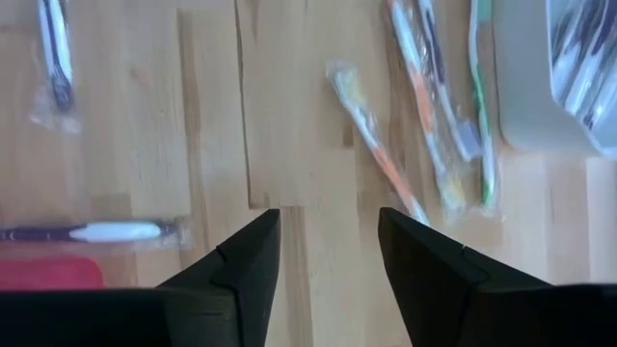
The end effector points straight at the toothbrush at pixel <341, 72> after shifting 1.7 cm to the right and 4.1 cm up.
The approach-axis offset between the TCP and the toothbrush at pixel <341, 72> is 16.3 cm.
